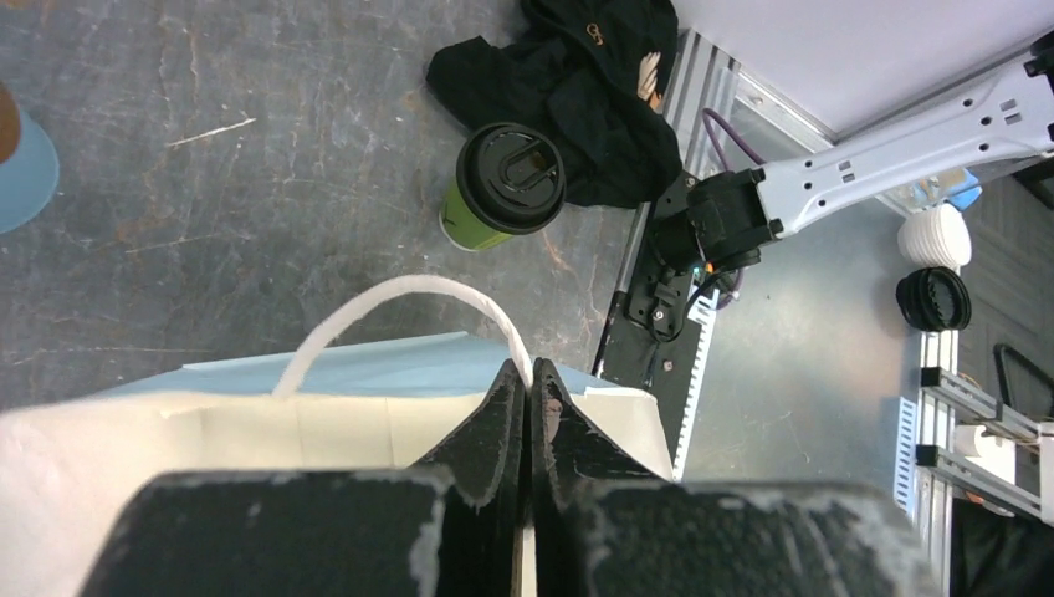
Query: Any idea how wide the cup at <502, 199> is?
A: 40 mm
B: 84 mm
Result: B
